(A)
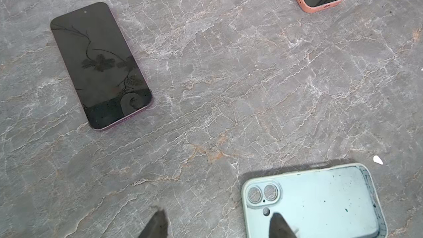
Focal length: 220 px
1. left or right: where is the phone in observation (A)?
left
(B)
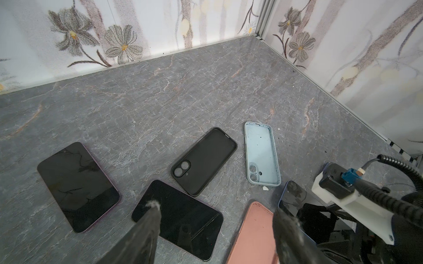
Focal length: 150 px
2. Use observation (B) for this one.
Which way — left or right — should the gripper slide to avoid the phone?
right
